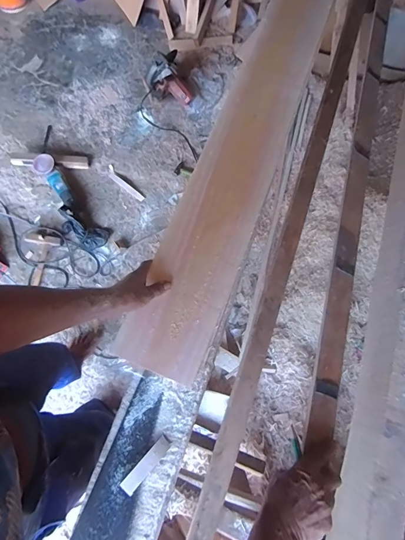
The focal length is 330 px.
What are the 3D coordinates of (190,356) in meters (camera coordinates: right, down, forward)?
(-0.022, 0.161, 0.620)

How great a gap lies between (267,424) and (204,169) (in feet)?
3.031

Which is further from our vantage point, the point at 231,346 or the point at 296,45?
the point at 231,346

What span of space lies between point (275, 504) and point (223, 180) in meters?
0.593

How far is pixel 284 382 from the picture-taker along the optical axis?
46.82 inches

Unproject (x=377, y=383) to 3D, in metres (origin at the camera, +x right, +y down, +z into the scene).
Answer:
(0.343, 0.224, 0.654)

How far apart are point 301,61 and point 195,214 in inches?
20.31

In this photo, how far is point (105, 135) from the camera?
161.0 cm

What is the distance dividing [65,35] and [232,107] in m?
1.524

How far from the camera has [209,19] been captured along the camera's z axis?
1.804 m

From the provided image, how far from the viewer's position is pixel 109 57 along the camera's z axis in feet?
5.758

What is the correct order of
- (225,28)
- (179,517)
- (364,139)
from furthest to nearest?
(225,28) > (179,517) > (364,139)

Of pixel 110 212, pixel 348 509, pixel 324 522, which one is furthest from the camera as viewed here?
pixel 110 212

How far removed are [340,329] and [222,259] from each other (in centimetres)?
26.2

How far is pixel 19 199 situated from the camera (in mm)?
1517

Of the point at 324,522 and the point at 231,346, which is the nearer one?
the point at 324,522

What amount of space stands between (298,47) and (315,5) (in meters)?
0.145

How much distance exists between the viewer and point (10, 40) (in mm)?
1768

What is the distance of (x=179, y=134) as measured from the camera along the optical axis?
1.636m

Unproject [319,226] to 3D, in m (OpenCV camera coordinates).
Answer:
(0.453, -0.170, 1.290)

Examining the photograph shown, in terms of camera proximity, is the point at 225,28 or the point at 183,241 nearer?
the point at 183,241

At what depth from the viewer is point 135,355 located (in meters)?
0.619

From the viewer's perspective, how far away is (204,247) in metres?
0.688
